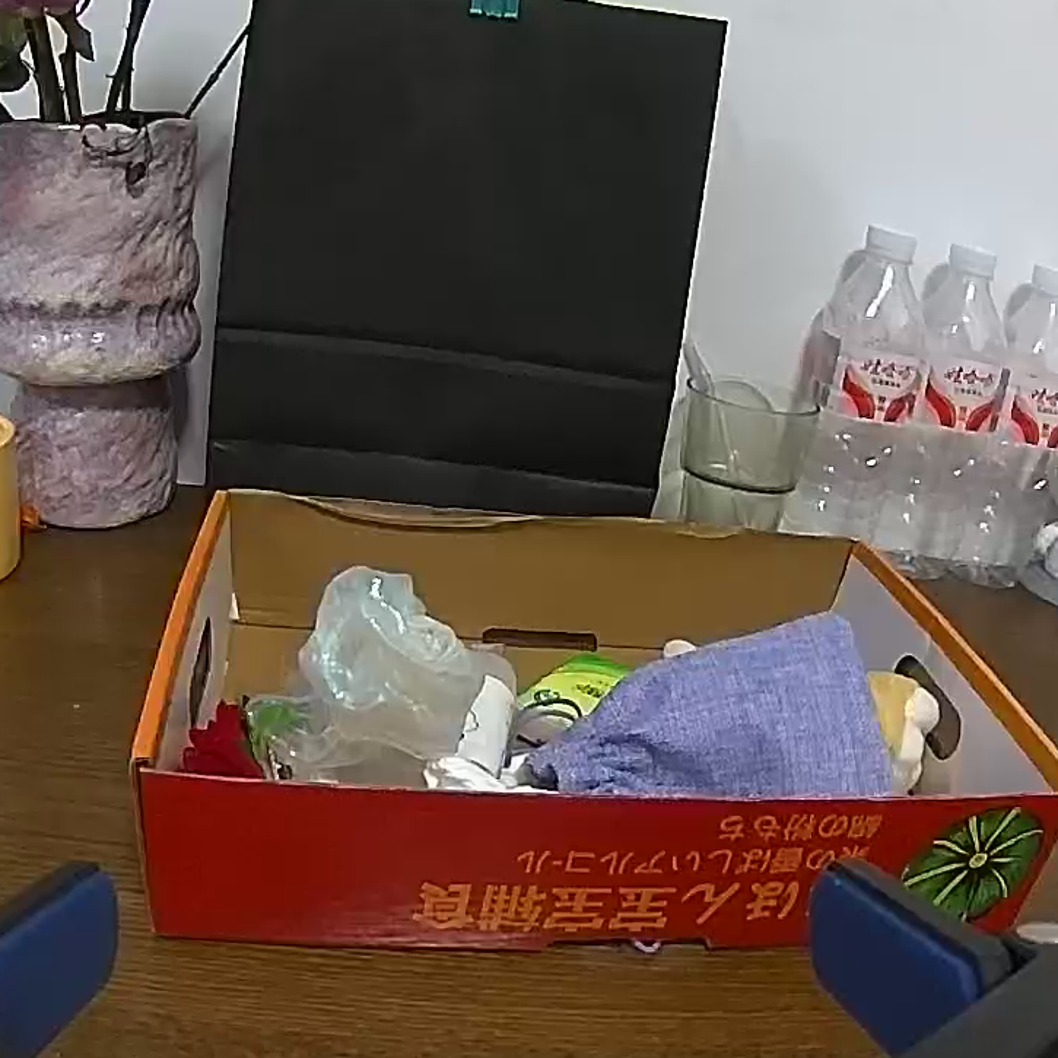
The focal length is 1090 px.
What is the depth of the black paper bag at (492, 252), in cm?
58.6
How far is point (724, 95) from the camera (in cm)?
62.6
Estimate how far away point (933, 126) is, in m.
0.628
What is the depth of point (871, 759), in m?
0.385
